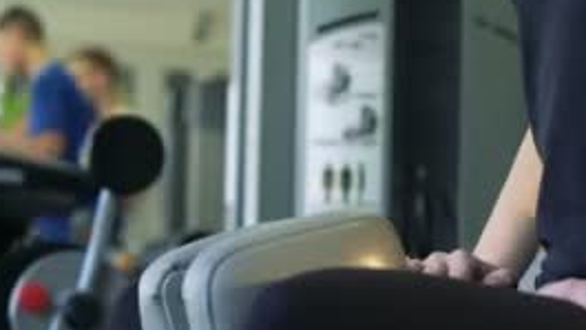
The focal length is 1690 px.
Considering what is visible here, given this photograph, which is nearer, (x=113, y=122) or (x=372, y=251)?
(x=372, y=251)

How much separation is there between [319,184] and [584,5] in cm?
207

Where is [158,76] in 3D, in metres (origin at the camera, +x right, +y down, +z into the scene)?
(-0.84, -0.55, 10.55)

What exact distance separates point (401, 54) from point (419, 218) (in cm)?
29

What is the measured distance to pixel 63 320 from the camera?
124 inches

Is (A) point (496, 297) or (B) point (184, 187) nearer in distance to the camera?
(A) point (496, 297)

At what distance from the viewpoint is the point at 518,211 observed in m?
1.07

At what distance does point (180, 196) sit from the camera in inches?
362

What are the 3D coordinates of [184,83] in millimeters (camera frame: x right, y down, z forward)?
(-650, -492, 10167)

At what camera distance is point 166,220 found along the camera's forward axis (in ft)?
30.7

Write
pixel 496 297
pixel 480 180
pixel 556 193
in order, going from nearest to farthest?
1. pixel 496 297
2. pixel 556 193
3. pixel 480 180

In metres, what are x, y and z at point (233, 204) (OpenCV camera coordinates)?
(-0.11, 0.07, 3.13)

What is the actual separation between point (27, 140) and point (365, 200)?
1499mm

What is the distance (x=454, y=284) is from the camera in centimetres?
74

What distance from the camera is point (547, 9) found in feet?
2.87

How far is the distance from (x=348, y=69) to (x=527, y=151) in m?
1.81

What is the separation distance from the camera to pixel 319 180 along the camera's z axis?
9.52 feet

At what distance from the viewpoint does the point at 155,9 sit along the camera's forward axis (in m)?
10.6

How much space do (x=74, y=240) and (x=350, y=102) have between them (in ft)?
4.25

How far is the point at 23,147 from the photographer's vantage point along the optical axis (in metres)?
4.14

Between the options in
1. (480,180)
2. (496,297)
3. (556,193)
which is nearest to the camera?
(496,297)

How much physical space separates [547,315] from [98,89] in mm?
4846

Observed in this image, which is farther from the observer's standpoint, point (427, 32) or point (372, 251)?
point (427, 32)
